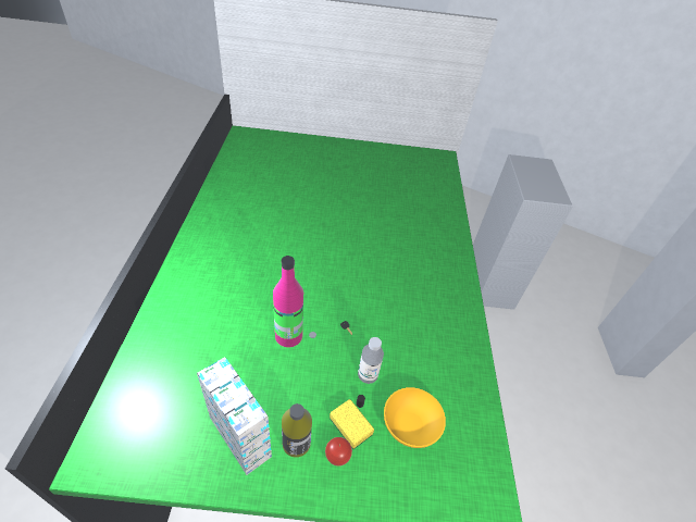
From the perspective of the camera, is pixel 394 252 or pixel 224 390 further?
pixel 394 252

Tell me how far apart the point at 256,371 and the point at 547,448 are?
5.087 feet

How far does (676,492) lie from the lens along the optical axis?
1.955 metres

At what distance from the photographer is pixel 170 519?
171.8 centimetres

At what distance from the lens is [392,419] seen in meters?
1.092

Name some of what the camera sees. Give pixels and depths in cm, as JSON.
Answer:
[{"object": "bottle", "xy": [296, 431], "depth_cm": 93.5}, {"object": "box", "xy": [236, 414], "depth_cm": 86.4}, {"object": "bowl", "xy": [414, 418], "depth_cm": 110.6}]

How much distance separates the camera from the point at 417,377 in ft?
3.900

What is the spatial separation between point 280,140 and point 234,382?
4.203 feet

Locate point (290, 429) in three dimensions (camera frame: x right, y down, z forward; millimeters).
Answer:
(-119, 350, 935)

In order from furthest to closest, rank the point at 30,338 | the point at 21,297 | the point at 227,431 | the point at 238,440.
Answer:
the point at 21,297, the point at 30,338, the point at 227,431, the point at 238,440

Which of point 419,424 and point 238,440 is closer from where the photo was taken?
point 238,440

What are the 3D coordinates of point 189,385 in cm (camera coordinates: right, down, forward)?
(-39.4, 31.0, 111.9)

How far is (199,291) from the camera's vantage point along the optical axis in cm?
132.6

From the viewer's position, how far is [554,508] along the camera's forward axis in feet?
6.117

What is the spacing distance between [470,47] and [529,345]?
5.102 feet

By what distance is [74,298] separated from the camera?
94.14 inches

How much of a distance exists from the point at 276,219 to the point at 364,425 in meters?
0.806

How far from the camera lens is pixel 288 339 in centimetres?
119.4
